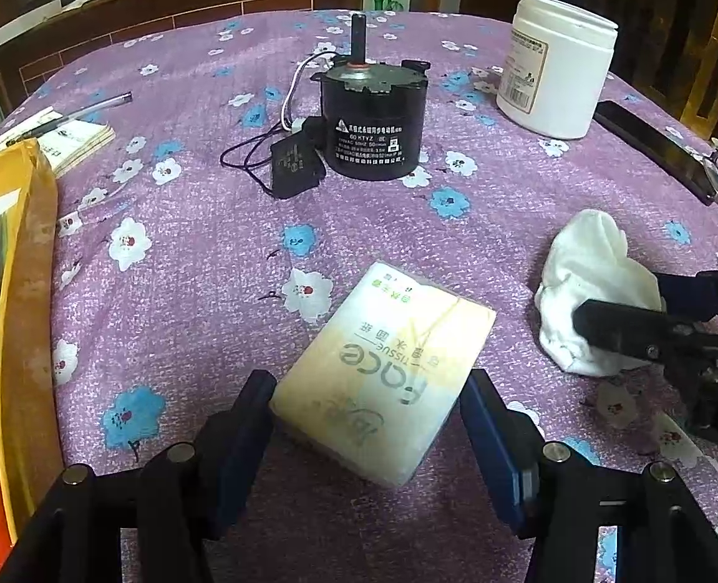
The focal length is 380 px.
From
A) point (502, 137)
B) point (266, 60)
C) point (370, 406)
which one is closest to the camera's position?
point (370, 406)

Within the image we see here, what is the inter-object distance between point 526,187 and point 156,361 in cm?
21.4

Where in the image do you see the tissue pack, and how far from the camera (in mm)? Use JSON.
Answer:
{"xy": [387, 368], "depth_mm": 110}

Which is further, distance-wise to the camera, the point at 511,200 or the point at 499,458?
the point at 511,200

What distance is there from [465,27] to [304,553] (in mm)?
643

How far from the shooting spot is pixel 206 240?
0.174m

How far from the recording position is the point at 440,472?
0.368ft

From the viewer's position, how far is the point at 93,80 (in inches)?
13.32

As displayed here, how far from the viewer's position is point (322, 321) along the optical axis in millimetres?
149

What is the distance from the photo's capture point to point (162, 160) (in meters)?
0.217

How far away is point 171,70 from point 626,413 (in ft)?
1.553

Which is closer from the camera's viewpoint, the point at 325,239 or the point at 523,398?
the point at 523,398

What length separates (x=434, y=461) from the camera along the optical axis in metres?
0.115

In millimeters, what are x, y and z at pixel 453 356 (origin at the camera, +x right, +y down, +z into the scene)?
(28, 20, 112)

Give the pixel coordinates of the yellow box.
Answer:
(35,268)

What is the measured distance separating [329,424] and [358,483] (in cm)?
2.6

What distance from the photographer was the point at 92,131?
0.794 ft

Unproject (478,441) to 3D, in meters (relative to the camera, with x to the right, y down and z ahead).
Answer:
(0.032, 0.041, 0.095)

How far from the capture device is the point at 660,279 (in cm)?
13.3
